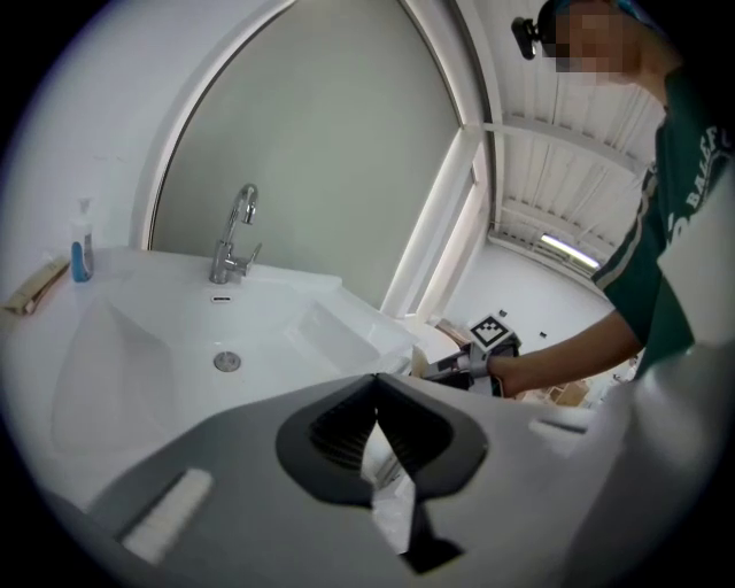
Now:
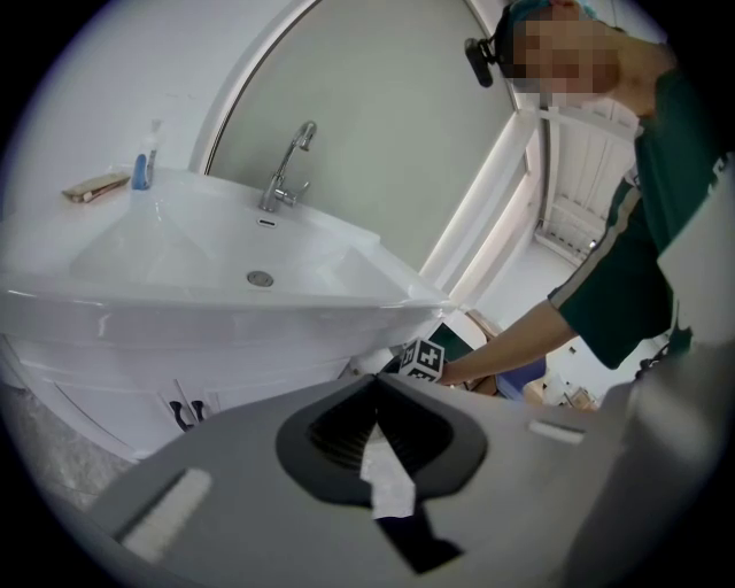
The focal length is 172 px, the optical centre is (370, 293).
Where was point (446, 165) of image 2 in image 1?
[398, 193]
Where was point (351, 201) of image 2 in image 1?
[308, 246]
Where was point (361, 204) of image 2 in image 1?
[318, 248]
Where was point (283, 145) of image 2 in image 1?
[225, 202]
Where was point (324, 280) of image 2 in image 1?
[292, 344]
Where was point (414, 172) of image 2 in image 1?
[367, 206]
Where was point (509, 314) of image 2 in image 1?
[475, 315]
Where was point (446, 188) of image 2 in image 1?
[400, 215]
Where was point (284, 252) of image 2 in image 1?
[245, 323]
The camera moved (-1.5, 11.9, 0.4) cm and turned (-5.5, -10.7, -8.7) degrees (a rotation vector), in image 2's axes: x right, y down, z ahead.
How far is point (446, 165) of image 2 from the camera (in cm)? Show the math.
In image 1: (398, 193)
Lens distortion: too large to triangulate
Depth: about 92.2 cm
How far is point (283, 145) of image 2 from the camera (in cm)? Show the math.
In image 1: (225, 202)
Lens distortion: too large to triangulate
Depth: about 47.2 cm
